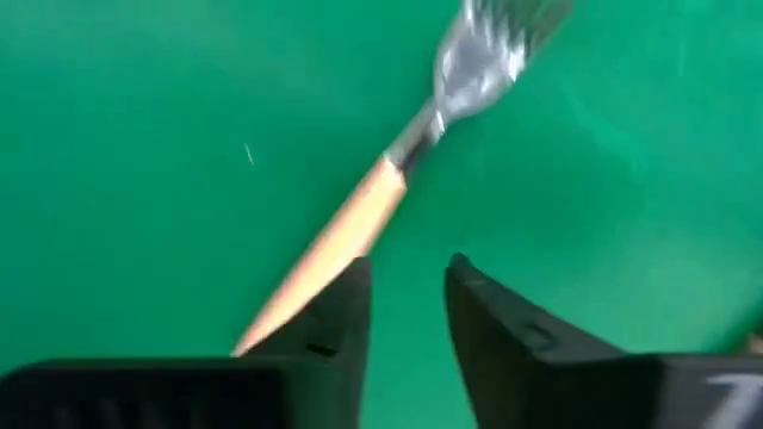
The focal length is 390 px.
[INFO] TCP correction for the fork @ (358,227): Left 1.9 cm; up 0.4 cm.
[INFO] sensor-to-fork @ (358,227) distance: 13.8 cm.
